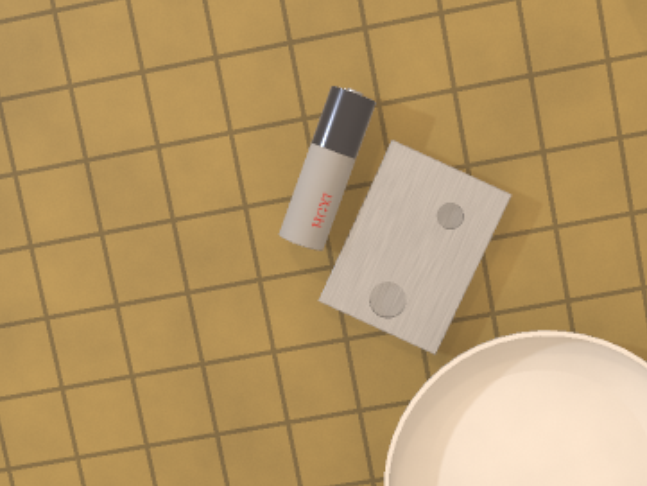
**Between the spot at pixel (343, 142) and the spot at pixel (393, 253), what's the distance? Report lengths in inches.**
2.2

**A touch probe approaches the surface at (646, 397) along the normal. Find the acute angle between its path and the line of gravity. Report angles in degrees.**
23

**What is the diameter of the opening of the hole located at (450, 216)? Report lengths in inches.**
0.5

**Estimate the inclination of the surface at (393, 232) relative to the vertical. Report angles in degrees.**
90

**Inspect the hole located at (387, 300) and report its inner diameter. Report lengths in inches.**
0.7

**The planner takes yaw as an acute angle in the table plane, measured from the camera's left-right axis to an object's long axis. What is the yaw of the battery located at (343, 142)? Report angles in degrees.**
70

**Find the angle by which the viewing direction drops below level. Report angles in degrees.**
83

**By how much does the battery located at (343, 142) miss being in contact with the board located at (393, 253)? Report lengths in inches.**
0.3

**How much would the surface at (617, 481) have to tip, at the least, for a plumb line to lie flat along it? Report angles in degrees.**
90

